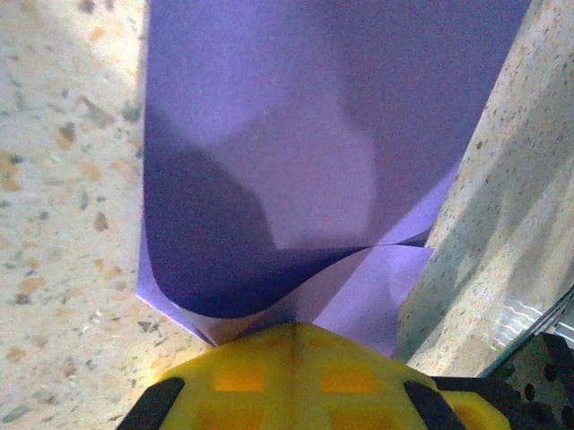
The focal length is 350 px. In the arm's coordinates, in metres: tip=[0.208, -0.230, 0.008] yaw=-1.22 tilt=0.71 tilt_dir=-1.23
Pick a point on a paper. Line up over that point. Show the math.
Paper: pixel (309, 124)
Where the gripper would land: (288, 339)
Offset right in the picture ≈ 0.006 m
Offset up in the picture ≈ 0.056 m
Picture right, in the arm's axes = (cos(yaw), sin(yaw)) = (cos(-1.22), sin(-1.22)) = (0.344, -0.939)
Picture up, in the arm's axes = (-sin(yaw), cos(yaw)) = (0.939, 0.344)
Move = offset right × picture right + offset up × picture up = 0.006 × (0.344, -0.939) + 0.056 × (0.939, 0.344) = (0.055, 0.014) m
Goal = tip + move = (0.208, -0.230) + (0.055, 0.014) = (0.263, -0.216) m
Distance to move = √(0.055² + 0.014²) = 0.057 m
Lined up before the move (within 0.02 m)? 0.057 ≥ 0.02, so no
